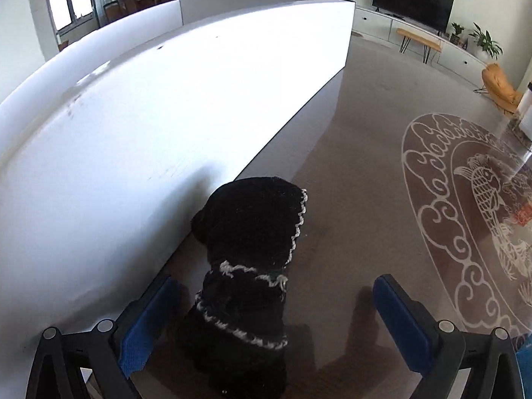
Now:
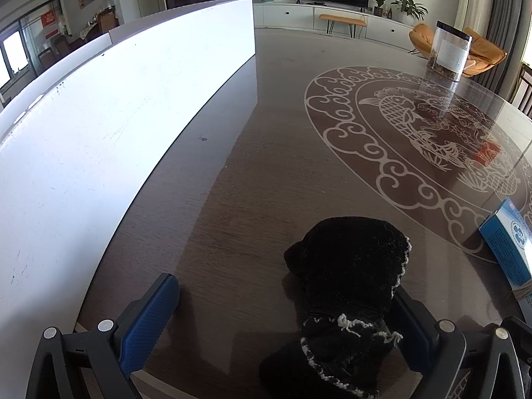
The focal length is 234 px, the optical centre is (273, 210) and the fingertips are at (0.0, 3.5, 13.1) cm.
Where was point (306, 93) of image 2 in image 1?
[403, 143]
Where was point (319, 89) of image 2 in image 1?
[416, 141]
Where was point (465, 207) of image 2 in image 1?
[515, 326]
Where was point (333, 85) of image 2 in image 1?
[429, 138]
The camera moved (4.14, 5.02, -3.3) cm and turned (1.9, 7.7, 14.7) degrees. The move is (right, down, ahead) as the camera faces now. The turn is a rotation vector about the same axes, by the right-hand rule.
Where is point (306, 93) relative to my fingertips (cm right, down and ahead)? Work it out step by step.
Match in image 1: (403, 143)
Lens distortion: too large to triangulate
Depth ~ 24.6 cm
Right of the camera ~ 3.9 cm
Down from the camera ~ -13.6 cm
Offset = (right, down, depth) - fingertips = (3.9, -13.6, 24.6) - (0.0, 3.5, 13.1) = (3.9, -17.1, 11.5) cm
Between the fingers? no
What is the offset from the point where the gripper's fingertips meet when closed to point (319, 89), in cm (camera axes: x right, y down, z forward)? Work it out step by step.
Match in image 1: (416, 141)
Lens distortion: too large to triangulate
Depth ~ 25.4 cm
Right of the camera ~ 5.7 cm
Down from the camera ~ -14.7 cm
Offset = (right, down, depth) - fingertips = (5.7, -14.7, 25.4) - (0.0, 3.5, 13.1) = (5.7, -18.2, 12.3) cm
Between the fingers? no
